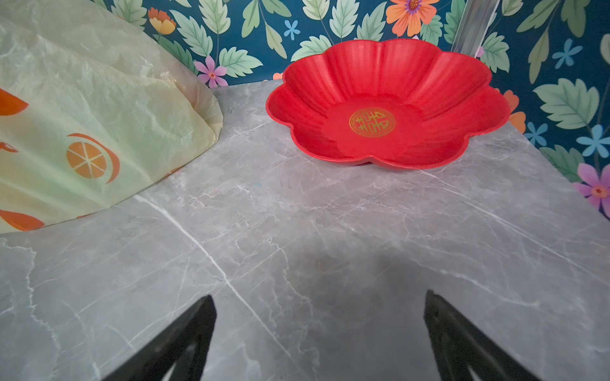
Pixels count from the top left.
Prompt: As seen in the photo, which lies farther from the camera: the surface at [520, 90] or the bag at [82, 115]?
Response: surface at [520, 90]

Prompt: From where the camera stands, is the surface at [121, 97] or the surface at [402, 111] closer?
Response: surface at [121, 97]

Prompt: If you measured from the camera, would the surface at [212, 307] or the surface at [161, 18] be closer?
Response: surface at [212, 307]

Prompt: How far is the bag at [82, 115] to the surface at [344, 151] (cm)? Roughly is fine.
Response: 25

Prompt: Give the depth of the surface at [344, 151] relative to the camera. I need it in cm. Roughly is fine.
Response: 26

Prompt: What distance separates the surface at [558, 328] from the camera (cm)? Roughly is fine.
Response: 14

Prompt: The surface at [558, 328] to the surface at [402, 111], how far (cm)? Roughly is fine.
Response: 24

